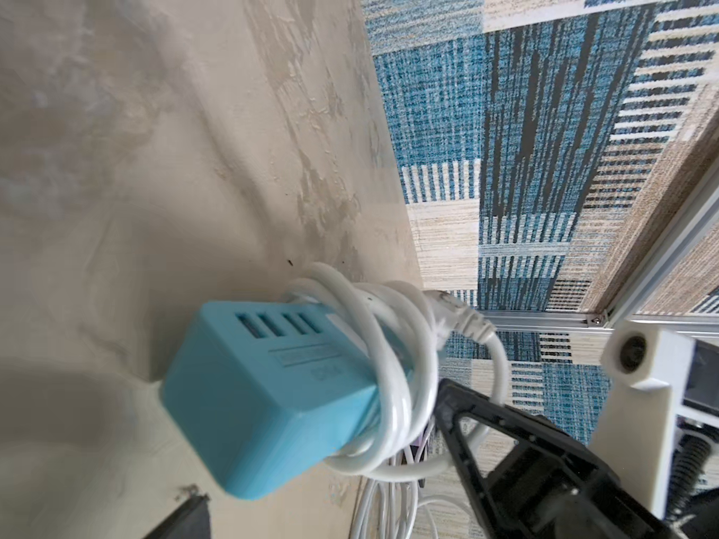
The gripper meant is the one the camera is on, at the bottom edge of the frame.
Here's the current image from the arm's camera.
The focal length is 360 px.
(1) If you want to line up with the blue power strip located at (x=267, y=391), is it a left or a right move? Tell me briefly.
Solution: Hmm, left.
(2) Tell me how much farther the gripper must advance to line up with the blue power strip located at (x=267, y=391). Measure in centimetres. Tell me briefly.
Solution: About 0.9 cm.
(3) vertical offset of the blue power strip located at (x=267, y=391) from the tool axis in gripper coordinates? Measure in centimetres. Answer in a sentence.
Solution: Move 3.0 cm up.
